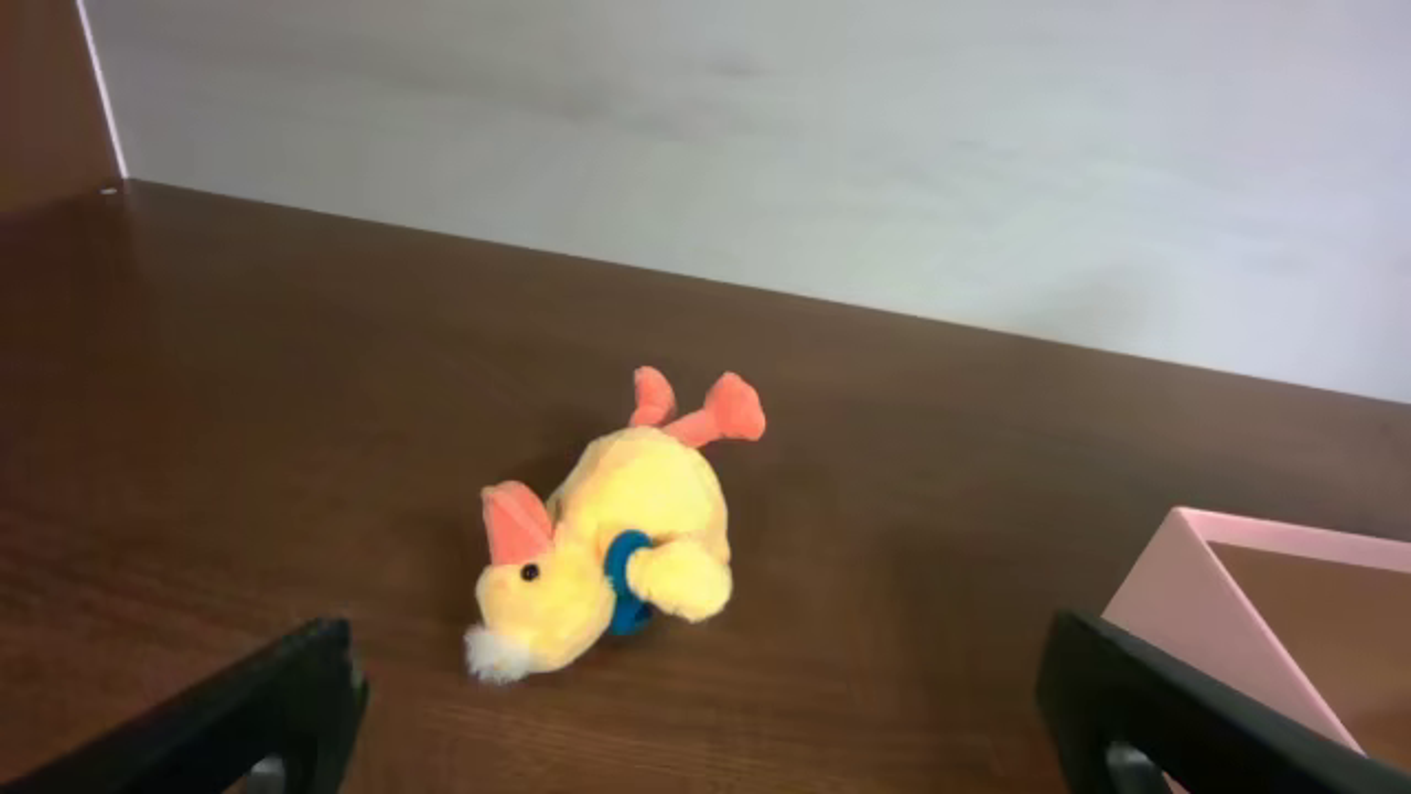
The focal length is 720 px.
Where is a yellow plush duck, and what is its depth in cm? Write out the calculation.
Location: (600, 550)
Edge pixels: (483, 514), (729, 541)
Apparent span = sqrt((729 - 483)**2 + (541 - 514)**2) = 247 px
Real span ~ 9.8 cm
Depth = focal length * real span / apparent span = 720 * 9.8 / 247 = 28.6 cm
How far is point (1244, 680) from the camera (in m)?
0.211
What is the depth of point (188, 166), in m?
0.628
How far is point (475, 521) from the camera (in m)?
0.333
